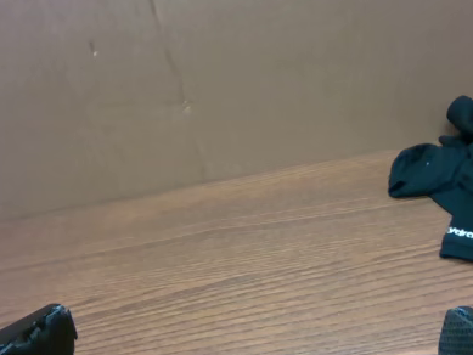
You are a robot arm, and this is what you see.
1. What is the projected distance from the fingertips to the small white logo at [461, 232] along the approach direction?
259 millimetres
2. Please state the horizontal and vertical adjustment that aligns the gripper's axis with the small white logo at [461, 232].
198 millimetres right and 134 millimetres down
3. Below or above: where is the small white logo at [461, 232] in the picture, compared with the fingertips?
above
